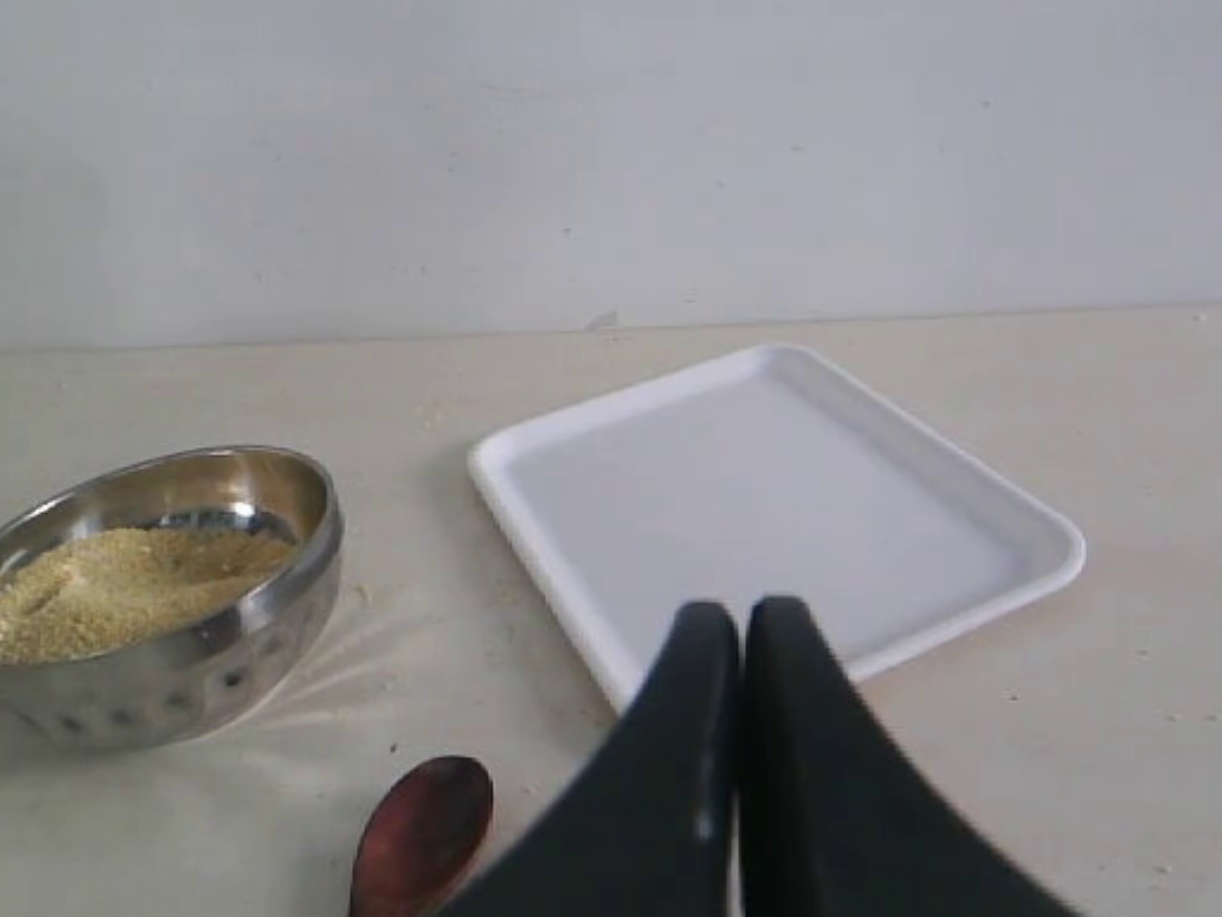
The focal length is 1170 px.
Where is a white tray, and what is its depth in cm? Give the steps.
Position in the image: (744, 477)
Opposite edges: (547, 597), (973, 457)
Size in the image = √((973 − 547)² + (597 − 457)²) = 448 px
True size ≈ 19.7 cm
Depth = focal length × true size ÷ size in the image = 1170 × 19.7 ÷ 448 = 51.4 cm
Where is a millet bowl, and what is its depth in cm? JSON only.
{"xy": [172, 687], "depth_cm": 40.0}
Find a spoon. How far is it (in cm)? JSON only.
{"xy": [427, 830], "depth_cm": 37.7}
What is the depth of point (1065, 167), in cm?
63.2
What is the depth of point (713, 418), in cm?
60.7
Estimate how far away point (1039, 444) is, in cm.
55.2
